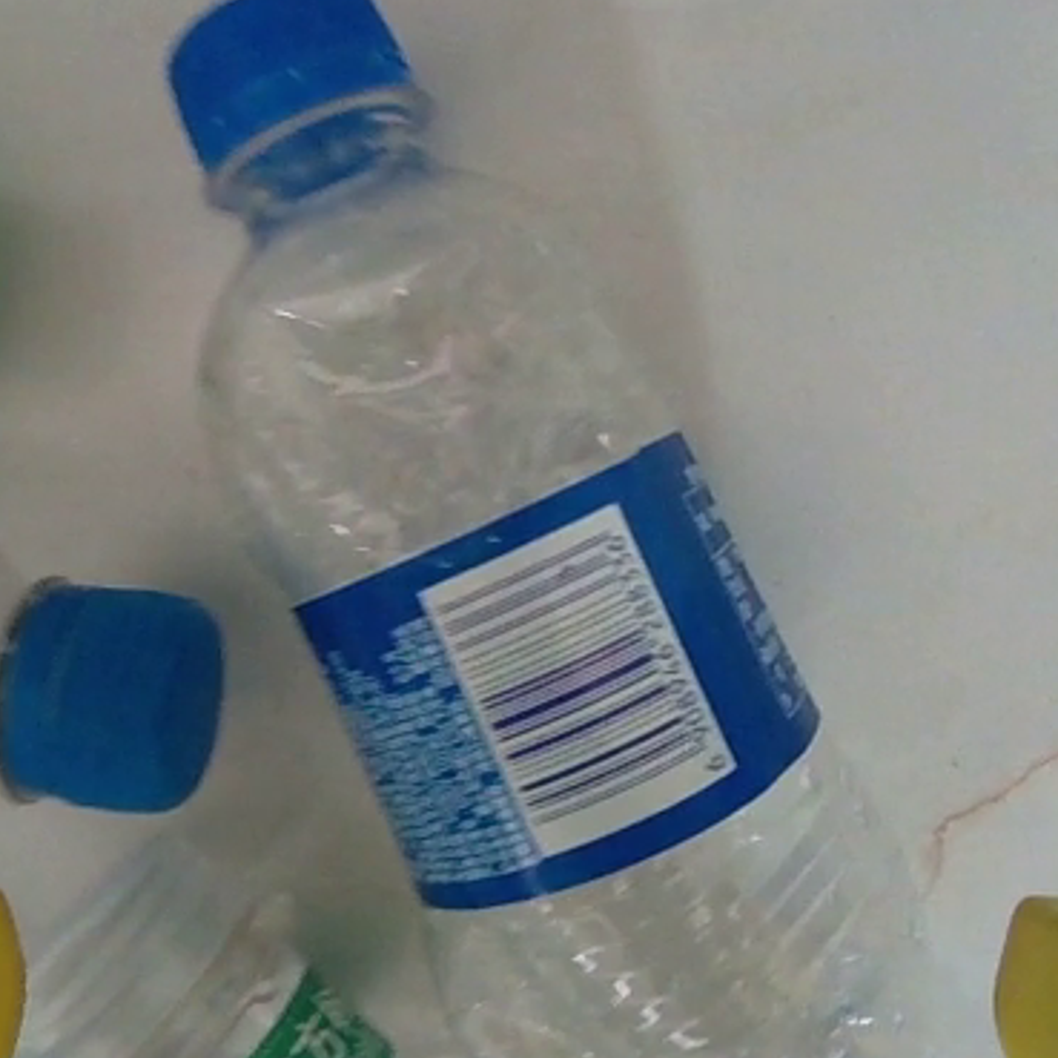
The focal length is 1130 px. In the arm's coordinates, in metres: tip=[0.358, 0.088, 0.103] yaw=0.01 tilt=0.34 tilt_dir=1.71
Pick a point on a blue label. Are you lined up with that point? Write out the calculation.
Blue label: at (569, 686)
Where the gripper would land: (524, 812)
Offset right in the image ≈ 0.005 m
Offset up in the image ≈ 0.015 m
Image right, in the arm's axes = (cos(yaw), sin(yaw)) = (cos(0.01), sin(0.01)) = (1.000, 0.010)
Image up, in the arm's axes = (-sin(yaw), cos(yaw)) = (-0.010, 1.000)
Move = offset right · image right + offset up · image up = 0.005 · (1.000, 0.010) + 0.015 · (-0.010, 1.000) = (0.005, 0.015) m
Goal = tip + move = (0.358, 0.088) + (0.005, 0.015) = (0.363, 0.103) m
Distance to move = √(0.005² + 0.015²) = 0.016 m
Lined up (within 0.02 m)? 0.016 < 0.02, so yes
